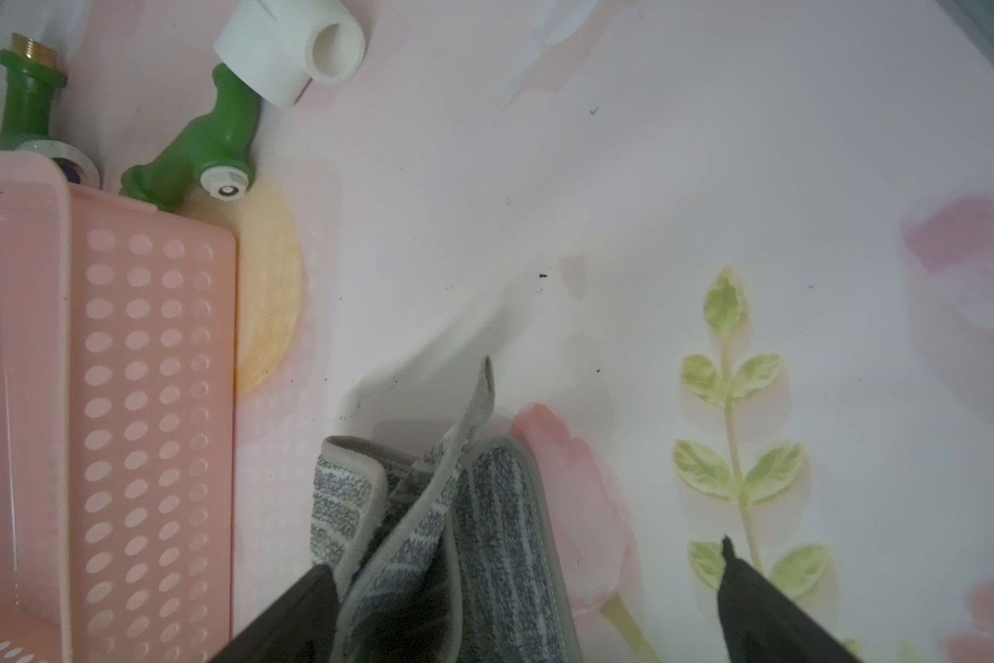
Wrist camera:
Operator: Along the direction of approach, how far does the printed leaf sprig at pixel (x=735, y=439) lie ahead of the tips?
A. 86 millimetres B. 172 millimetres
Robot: A
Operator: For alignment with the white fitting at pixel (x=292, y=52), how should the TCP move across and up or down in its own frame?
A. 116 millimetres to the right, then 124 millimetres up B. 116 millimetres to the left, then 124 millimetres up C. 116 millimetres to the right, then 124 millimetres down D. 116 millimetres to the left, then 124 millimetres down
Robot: B
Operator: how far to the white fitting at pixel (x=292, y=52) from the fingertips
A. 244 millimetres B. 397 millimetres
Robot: A
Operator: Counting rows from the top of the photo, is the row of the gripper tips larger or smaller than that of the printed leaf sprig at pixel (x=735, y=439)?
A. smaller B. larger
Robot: B
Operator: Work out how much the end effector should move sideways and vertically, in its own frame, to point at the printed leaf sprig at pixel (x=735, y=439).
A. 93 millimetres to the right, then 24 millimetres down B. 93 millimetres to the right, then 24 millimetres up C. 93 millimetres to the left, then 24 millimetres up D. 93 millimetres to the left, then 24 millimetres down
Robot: A
